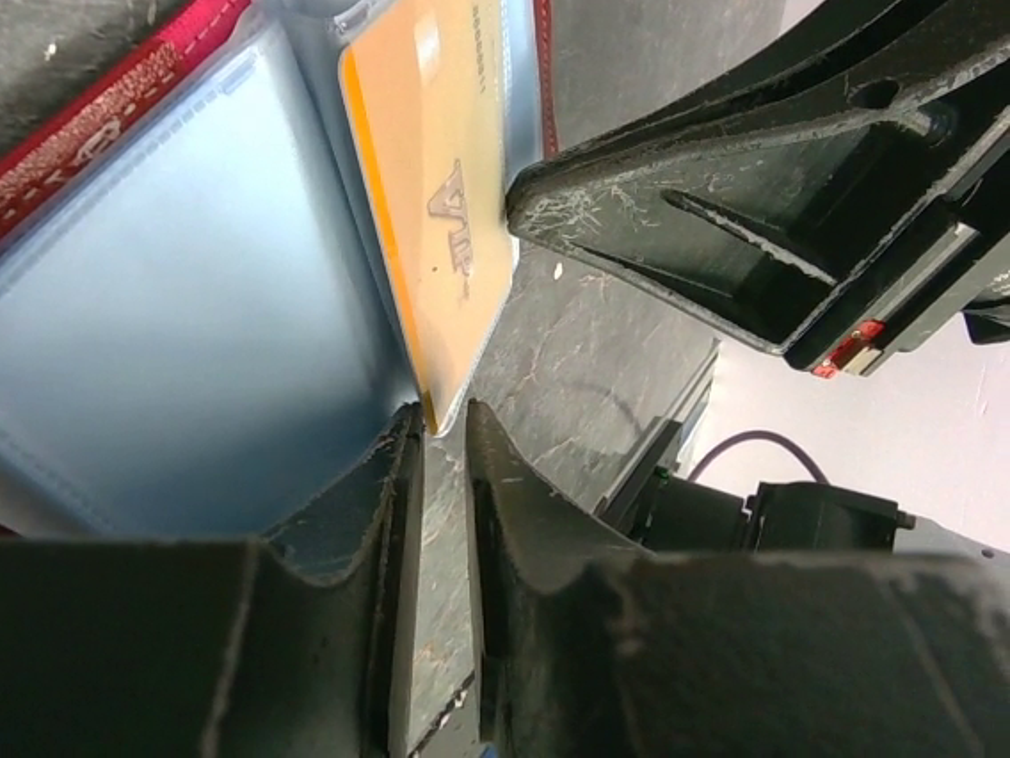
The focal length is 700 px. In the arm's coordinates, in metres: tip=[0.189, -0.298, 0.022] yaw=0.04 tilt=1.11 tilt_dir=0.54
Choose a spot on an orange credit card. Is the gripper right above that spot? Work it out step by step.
Orange credit card: pixel (418, 73)
Where the gripper would land: (433, 422)
Error right in the picture ≈ -0.009 m
Error up in the picture ≈ 0.070 m
Picture right, in the arm's axes = (cos(yaw), sin(yaw)) = (cos(0.04), sin(0.04)) = (0.999, 0.040)
Picture up, in the arm's axes = (-sin(yaw), cos(yaw)) = (-0.040, 0.999)
Move = error right × picture right + error up × picture up = -0.009 × (0.999, 0.040) + 0.070 × (-0.040, 0.999) = (-0.012, 0.070) m
Target = tip + move = (0.189, -0.298) + (-0.012, 0.070) = (0.177, -0.228) m
Length of the move = √((-0.012)² + 0.070²) = 0.071 m
Lined up (within 0.02 m)? 0.071 ≥ 0.02, so no
